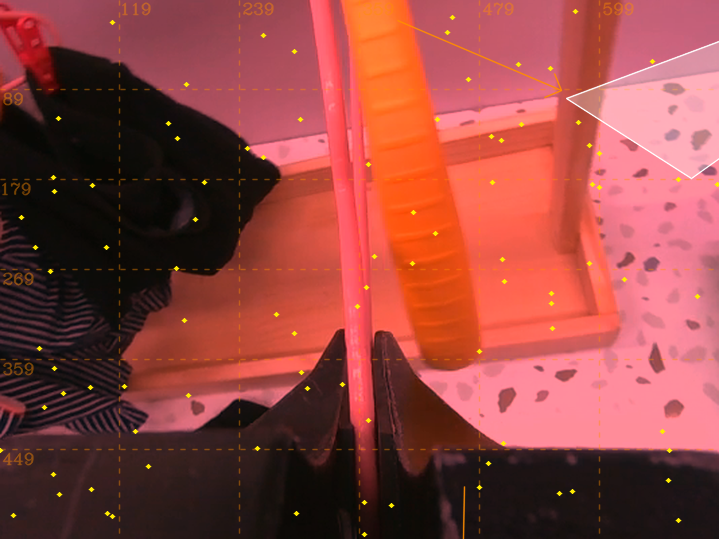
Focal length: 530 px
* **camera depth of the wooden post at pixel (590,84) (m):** 0.289
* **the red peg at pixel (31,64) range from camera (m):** 0.348
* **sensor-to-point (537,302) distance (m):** 0.509
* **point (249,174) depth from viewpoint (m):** 0.516
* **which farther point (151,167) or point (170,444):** point (151,167)
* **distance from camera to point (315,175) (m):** 0.606
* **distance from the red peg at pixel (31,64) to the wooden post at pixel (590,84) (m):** 0.347
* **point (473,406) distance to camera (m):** 0.497
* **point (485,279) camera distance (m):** 0.533
